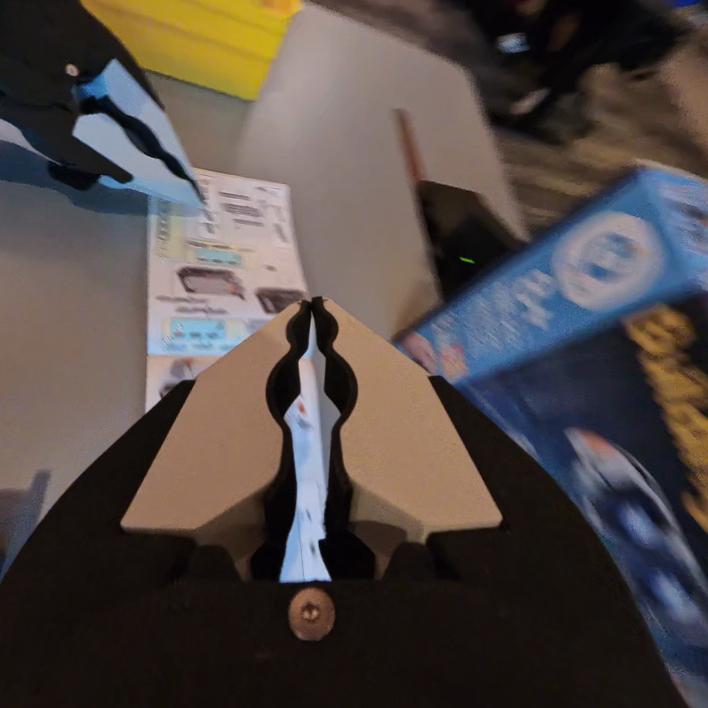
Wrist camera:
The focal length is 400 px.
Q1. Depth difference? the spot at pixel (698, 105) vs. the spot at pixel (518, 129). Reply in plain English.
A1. About 190.6 centimetres.

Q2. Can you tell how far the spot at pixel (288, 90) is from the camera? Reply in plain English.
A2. It's 43.1 centimetres away.

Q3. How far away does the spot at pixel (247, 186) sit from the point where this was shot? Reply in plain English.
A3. Around 35.8 centimetres.

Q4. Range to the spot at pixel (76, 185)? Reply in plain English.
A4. 24.4 centimetres, roughly.

